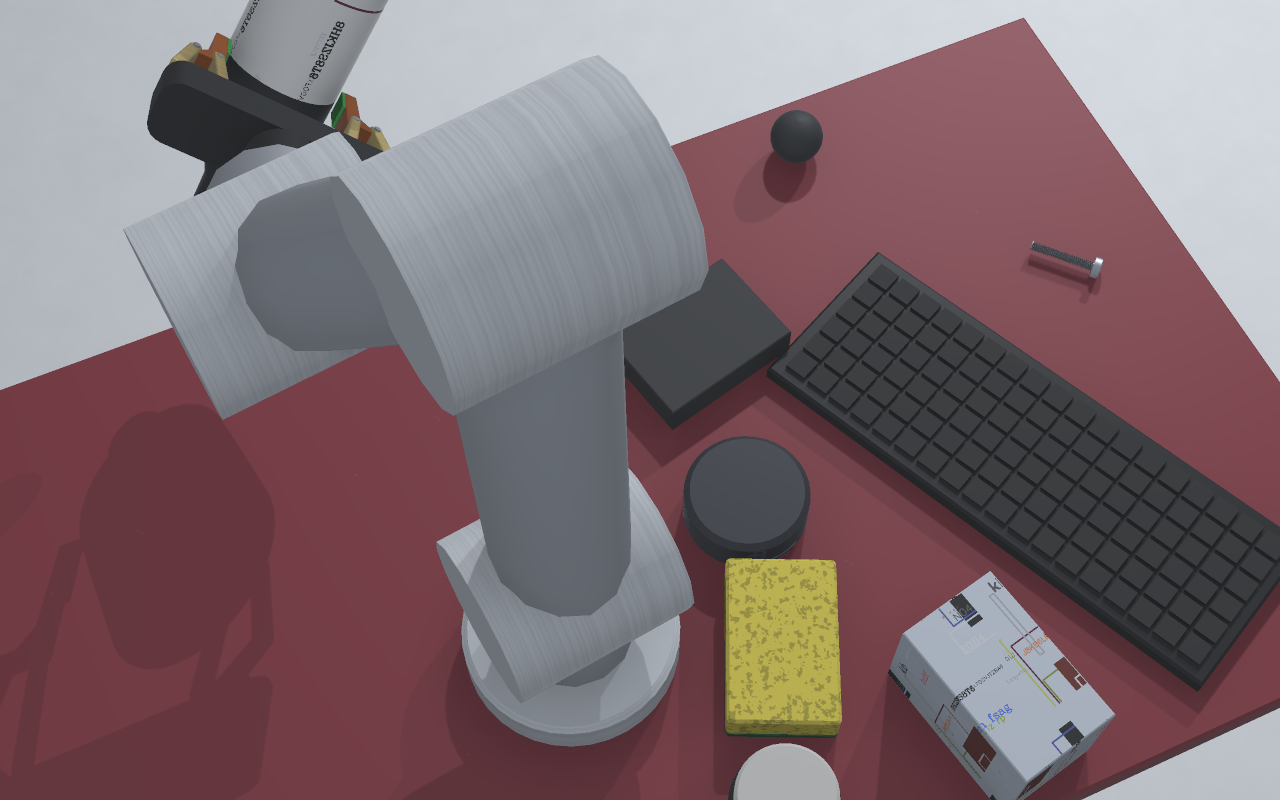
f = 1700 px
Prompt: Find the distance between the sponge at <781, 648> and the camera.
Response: 42.7 inches

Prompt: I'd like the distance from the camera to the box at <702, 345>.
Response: 47.0 inches

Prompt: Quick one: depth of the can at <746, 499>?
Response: 44.5 inches

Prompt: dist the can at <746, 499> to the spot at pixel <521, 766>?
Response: 8.9 inches

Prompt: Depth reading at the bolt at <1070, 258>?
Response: 49.0 inches

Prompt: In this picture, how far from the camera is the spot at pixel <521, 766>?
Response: 42.6 inches

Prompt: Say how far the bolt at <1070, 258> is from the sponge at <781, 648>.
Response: 15.0 inches

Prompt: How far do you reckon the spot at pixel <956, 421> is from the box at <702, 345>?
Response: 7.2 inches

